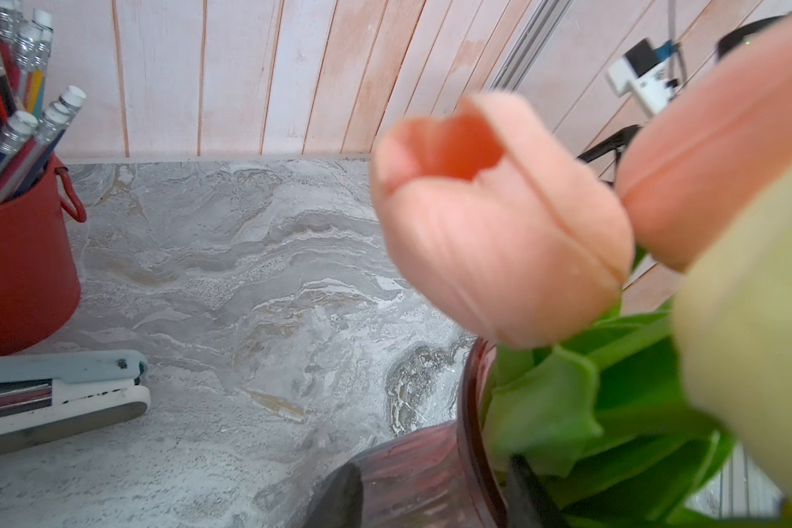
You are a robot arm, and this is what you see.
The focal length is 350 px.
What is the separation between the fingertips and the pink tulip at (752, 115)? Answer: 9.6 cm
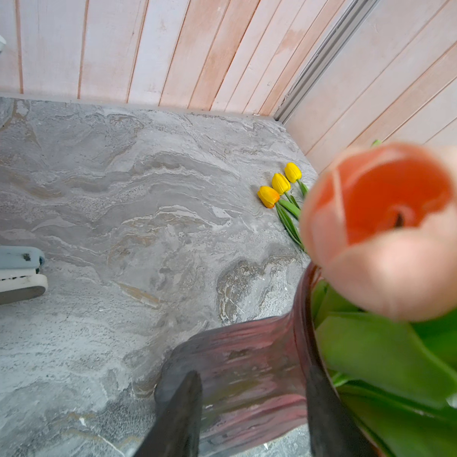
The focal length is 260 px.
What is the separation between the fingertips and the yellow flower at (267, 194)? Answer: 40.5 cm
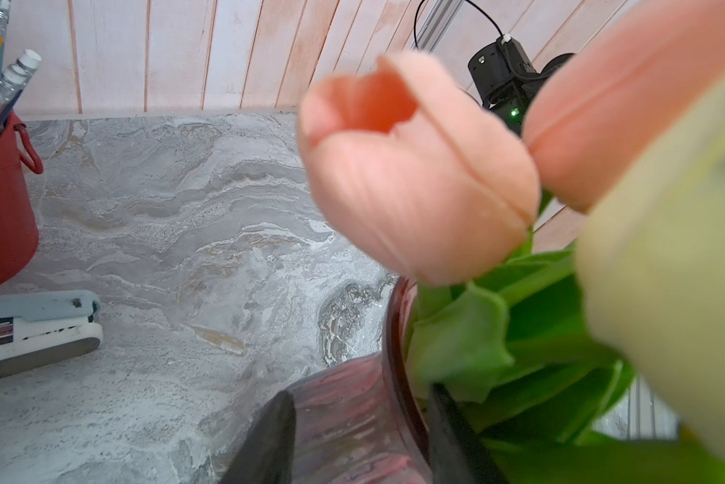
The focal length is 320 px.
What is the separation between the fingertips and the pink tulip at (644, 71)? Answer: 9.5 cm
